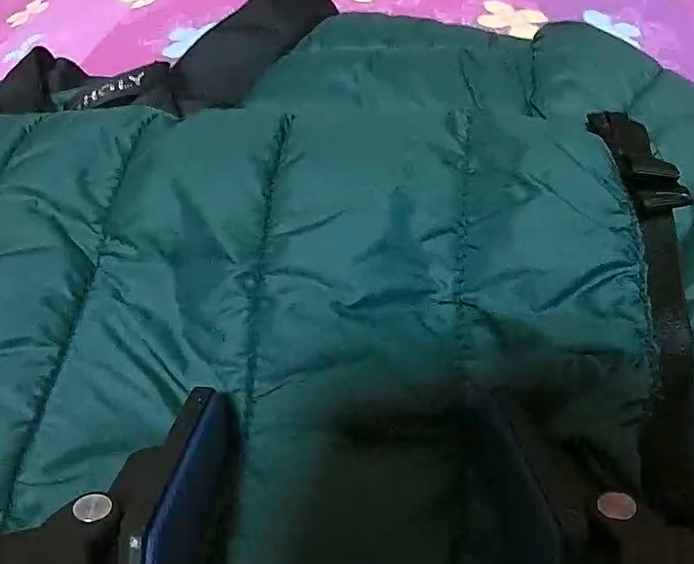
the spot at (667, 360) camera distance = 10.1 cm.
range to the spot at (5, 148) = 15.3 cm.
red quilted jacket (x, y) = No red quilted jacket in this image.
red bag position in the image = Not in the image.
